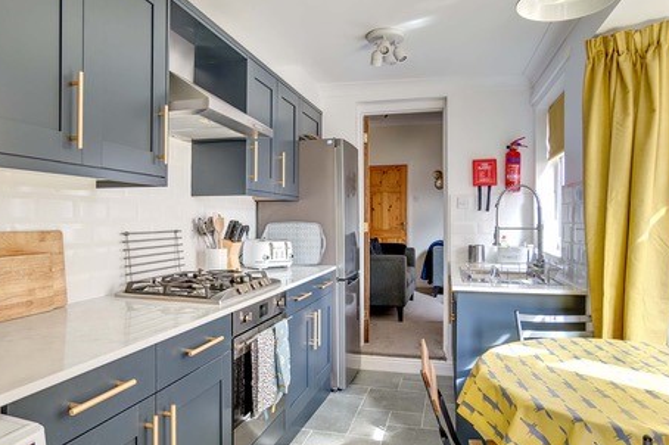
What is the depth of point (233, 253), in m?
3.08
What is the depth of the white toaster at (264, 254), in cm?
319.1
